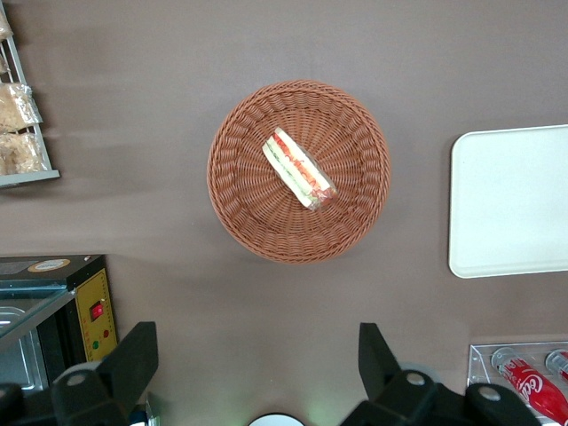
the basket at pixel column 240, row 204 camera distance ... 601 millimeters
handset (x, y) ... can't see any handset
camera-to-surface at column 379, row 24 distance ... 553 millimeters
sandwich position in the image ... column 299, row 169
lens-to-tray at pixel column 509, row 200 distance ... 612 millimeters
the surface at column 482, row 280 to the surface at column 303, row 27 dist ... 556 millimeters
